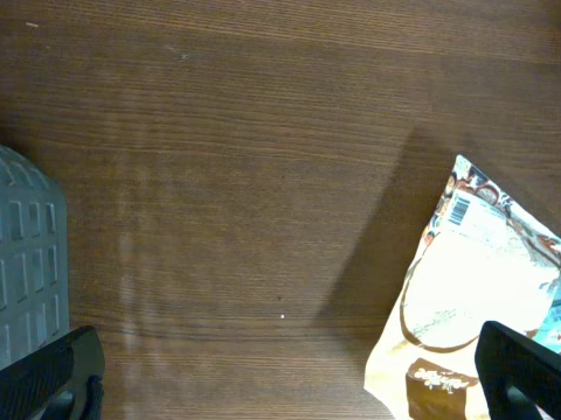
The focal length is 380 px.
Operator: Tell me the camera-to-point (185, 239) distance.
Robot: approx. 331 millimetres
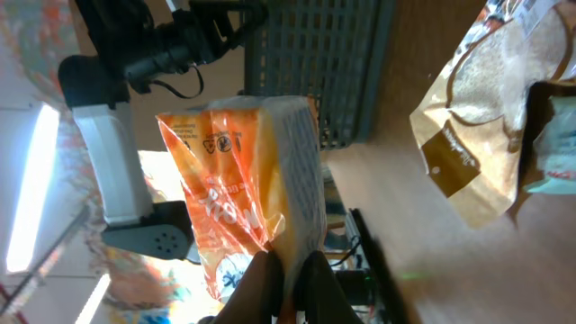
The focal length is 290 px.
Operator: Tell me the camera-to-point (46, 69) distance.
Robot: approx. 2313 millimetres
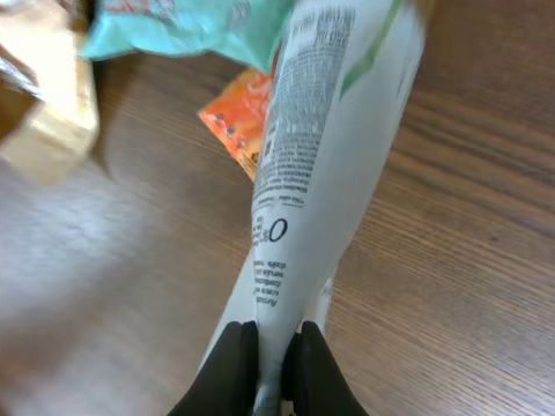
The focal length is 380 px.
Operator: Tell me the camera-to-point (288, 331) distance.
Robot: approx. 84 millimetres
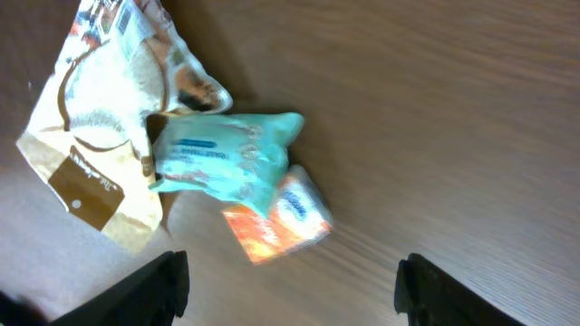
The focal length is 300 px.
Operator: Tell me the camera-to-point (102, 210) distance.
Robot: approx. 297 millimetres
